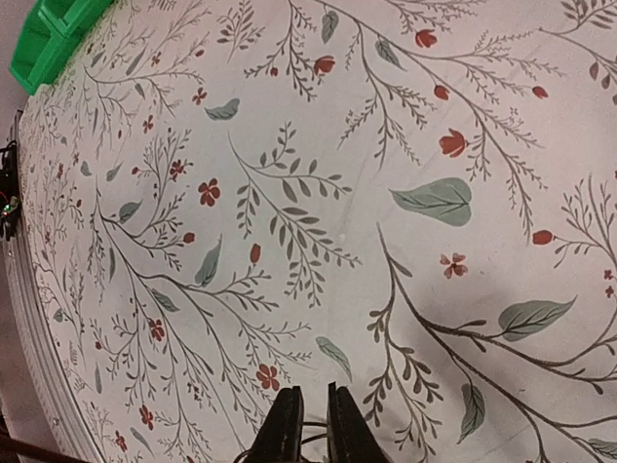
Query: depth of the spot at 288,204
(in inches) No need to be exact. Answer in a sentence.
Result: It's roughly 6 inches from the lens.
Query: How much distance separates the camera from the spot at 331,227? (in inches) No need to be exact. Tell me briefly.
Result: Roughly 6 inches from the viewpoint.
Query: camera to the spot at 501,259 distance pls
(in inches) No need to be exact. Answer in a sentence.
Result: I'd estimate 4 inches.
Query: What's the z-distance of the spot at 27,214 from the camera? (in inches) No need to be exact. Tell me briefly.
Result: Estimated at 14 inches.
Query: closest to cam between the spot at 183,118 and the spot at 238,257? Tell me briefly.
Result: Closer: the spot at 238,257
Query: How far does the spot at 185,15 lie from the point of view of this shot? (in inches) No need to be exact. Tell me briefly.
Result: 9 inches from the camera.
